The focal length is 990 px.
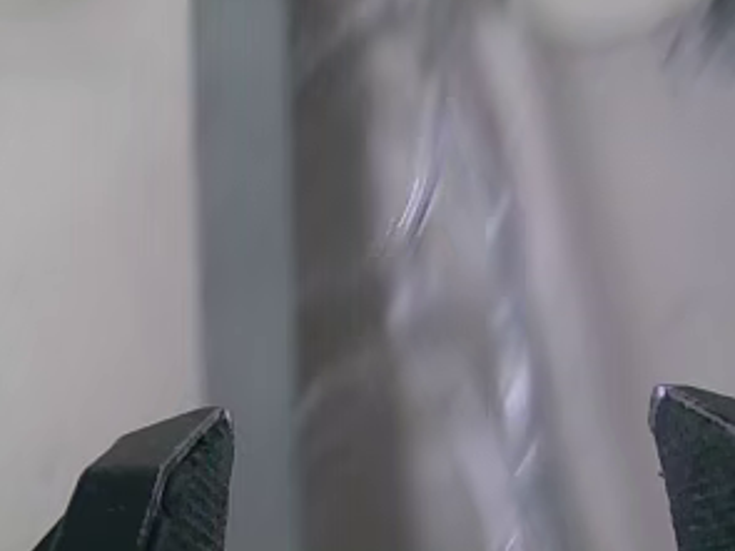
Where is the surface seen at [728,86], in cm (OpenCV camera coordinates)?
(6.3, -3.3, 17.6)

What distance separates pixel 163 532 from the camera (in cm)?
7.3

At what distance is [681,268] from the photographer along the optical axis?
0.16 metres

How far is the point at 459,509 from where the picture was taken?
134mm

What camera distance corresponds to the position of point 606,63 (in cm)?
18.1

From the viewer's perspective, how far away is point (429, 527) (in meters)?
0.13

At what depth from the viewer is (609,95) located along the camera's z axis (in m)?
0.18

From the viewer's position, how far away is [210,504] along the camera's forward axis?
0.09 m

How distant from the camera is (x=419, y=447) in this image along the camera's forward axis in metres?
0.14

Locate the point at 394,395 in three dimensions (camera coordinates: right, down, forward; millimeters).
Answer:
(4, 17, 141)

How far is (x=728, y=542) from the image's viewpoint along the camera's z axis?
82 mm

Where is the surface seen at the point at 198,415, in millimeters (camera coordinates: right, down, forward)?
(-17, 14, 96)
